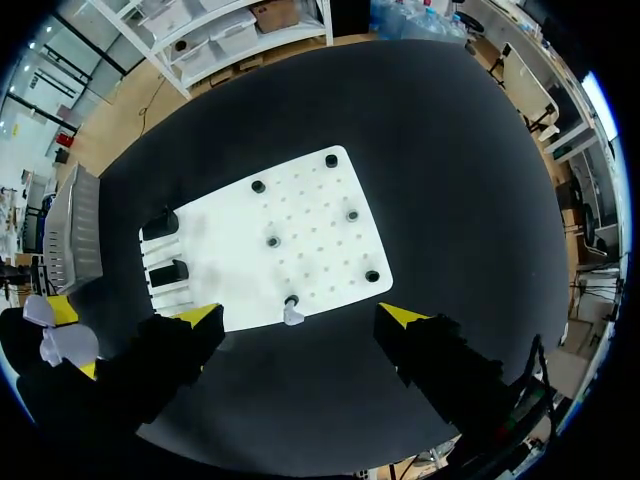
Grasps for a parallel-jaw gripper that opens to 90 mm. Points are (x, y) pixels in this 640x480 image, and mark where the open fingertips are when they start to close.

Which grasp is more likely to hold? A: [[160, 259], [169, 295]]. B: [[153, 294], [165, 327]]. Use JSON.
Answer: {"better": "A", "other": "misses"}

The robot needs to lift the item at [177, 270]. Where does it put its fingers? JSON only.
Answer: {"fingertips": [[171, 257], [178, 291]]}

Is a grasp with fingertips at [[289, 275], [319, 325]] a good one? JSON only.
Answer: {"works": false, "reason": "slips"}

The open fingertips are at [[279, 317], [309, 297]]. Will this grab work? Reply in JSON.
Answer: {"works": true}

